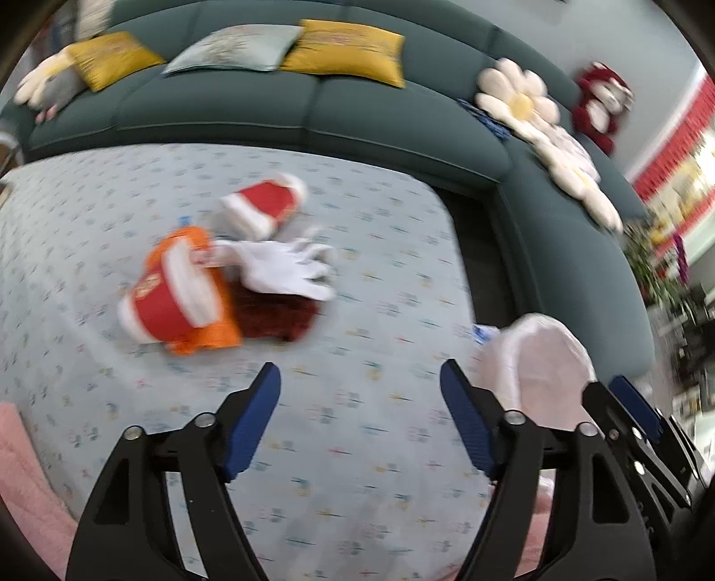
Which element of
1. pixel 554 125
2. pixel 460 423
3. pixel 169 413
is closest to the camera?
pixel 460 423

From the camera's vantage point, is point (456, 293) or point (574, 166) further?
point (574, 166)

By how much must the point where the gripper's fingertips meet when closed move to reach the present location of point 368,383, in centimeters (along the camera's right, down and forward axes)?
(0.9, 5.5, 12.5)

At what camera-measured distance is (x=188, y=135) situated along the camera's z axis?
0.632 meters

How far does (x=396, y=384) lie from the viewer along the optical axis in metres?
0.262

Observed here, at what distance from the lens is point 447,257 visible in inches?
14.52

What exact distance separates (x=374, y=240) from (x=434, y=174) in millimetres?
639

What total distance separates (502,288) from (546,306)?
444mm

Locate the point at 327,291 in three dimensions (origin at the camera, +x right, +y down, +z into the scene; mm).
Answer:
(-31, 1, 270)

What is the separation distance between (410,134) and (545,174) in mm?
540

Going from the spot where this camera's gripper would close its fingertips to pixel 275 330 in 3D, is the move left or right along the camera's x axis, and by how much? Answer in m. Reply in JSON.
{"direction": "left", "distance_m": 0.075}

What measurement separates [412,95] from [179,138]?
0.786 m

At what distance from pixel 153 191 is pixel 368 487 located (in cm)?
45.3

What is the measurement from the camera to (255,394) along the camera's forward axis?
0.088 meters

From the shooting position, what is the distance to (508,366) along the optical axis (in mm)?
258

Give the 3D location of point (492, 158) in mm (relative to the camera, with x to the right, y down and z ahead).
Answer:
(461, -453, 786)

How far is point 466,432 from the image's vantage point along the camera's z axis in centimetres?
8.2

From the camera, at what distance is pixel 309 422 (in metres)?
0.224

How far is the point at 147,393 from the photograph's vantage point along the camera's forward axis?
0.188 m

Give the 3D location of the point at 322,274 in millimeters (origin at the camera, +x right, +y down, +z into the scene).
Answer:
(-37, -16, 280)

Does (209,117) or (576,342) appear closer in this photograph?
(576,342)

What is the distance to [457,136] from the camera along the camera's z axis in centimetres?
75.0

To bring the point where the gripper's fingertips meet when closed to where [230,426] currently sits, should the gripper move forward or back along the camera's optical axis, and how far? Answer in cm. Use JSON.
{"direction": "back", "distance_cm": 5.9}

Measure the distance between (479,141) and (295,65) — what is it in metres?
0.684

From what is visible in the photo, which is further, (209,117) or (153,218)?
(209,117)

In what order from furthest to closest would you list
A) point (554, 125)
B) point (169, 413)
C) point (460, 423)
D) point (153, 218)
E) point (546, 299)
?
1. point (554, 125)
2. point (546, 299)
3. point (153, 218)
4. point (169, 413)
5. point (460, 423)

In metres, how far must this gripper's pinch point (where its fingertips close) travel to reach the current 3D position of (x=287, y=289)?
0.128
